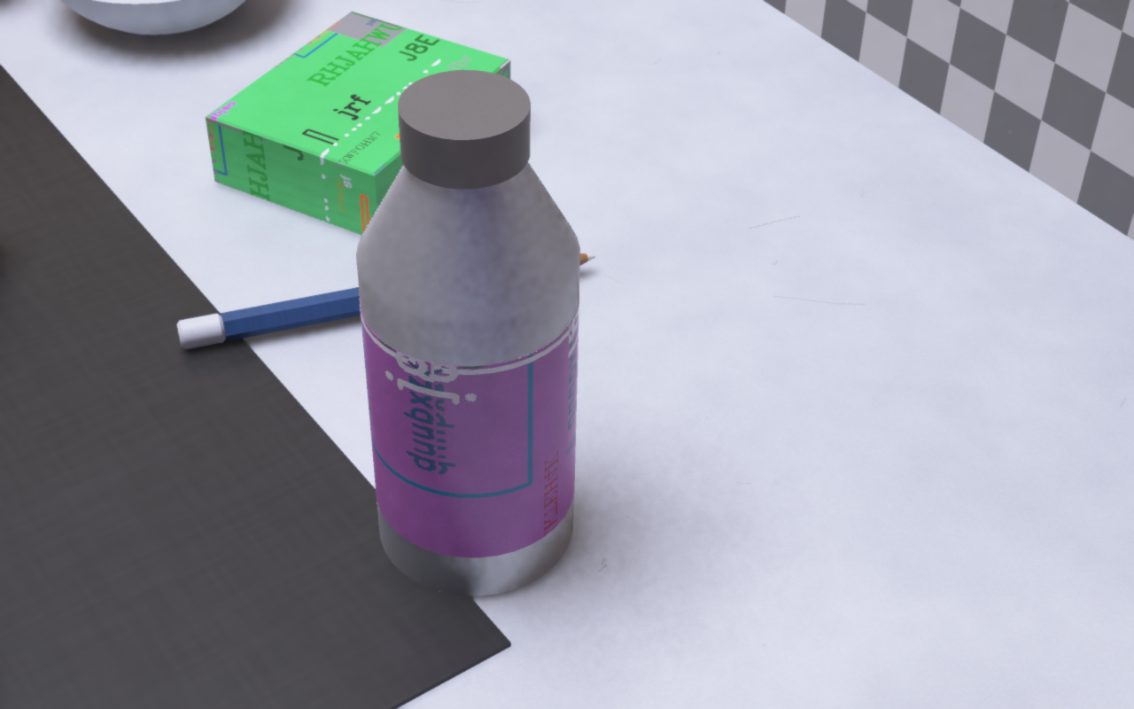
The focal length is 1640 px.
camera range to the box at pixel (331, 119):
56.6cm
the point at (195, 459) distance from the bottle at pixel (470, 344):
13.2cm
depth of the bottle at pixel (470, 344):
38.0cm
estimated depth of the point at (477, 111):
36.7cm
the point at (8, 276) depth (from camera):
54.0cm
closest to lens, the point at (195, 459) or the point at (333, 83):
the point at (195, 459)
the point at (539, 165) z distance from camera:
59.7cm
